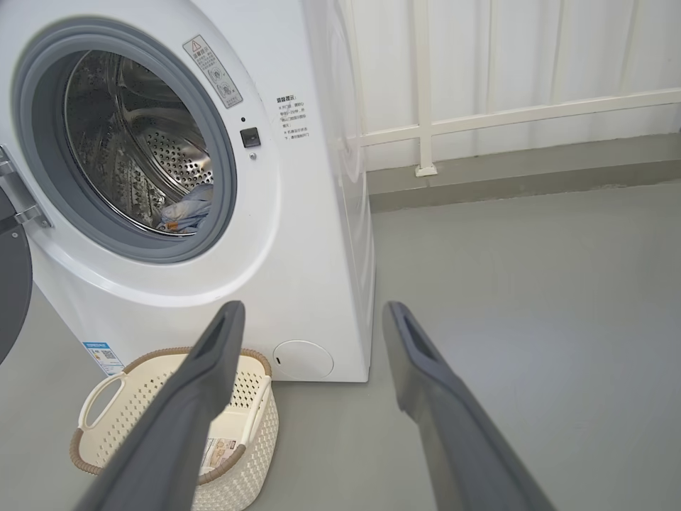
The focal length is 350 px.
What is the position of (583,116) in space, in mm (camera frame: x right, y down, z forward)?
(788, -454, 1197)

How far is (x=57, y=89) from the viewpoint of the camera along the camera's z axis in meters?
0.440

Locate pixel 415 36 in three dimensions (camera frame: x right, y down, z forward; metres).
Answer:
(0.218, -0.643, 1.037)

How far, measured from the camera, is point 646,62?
3.458 feet

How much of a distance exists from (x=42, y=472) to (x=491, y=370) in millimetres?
824

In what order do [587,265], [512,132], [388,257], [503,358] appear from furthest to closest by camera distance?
1. [512,132]
2. [388,257]
3. [587,265]
4. [503,358]

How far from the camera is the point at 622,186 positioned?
112.8 cm

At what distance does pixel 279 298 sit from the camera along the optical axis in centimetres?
52.1

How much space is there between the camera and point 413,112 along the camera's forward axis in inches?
45.68

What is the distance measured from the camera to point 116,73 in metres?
0.641

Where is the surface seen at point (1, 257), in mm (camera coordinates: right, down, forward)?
(-499, 3, 449)

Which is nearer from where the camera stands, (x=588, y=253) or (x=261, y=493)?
(x=261, y=493)

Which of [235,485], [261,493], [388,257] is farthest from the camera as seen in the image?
[388,257]

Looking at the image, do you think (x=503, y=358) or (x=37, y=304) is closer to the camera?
(x=503, y=358)

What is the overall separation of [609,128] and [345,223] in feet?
3.980

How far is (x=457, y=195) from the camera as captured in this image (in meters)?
1.193

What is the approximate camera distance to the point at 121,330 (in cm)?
60.6

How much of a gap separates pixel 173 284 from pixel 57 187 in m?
0.228

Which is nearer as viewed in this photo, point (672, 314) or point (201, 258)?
point (201, 258)

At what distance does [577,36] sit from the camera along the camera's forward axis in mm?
1033

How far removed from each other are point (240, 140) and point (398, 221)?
814 mm

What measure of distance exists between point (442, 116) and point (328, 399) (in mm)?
976

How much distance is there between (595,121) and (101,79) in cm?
142.4
